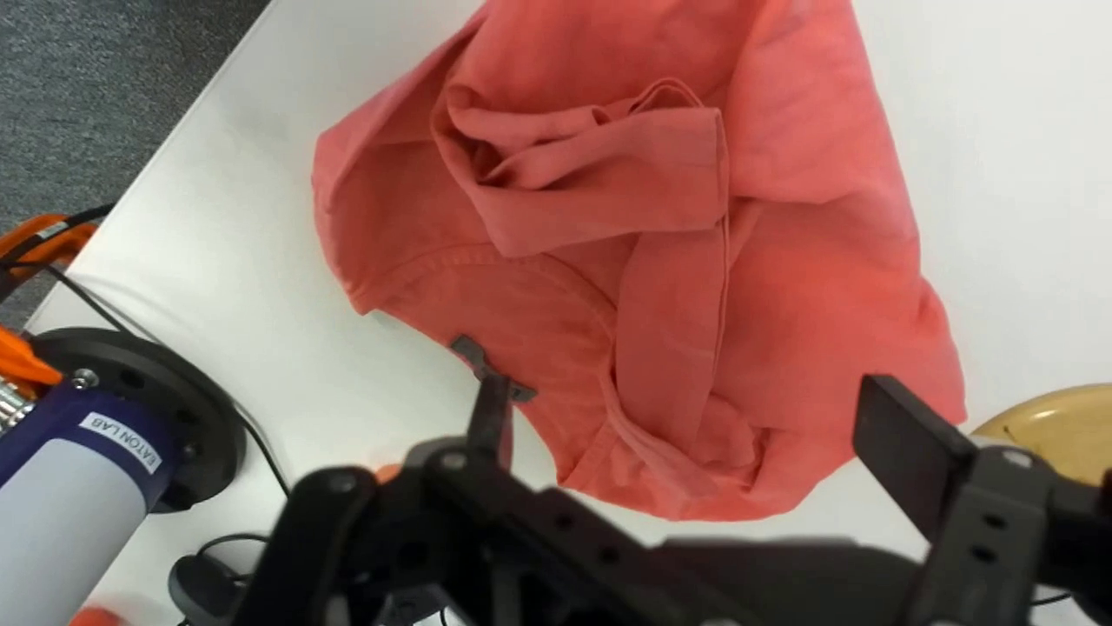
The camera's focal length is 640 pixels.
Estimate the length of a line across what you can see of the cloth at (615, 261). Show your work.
Actual size ≈ 27.4 cm
Opposite edges: (411, 324), (900, 175)
Size in pixels = √((900 − 411)² + (324 − 175)²) = 511 px
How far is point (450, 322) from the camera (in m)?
0.39
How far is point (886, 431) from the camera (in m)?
0.14
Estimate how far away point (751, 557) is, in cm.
9.3
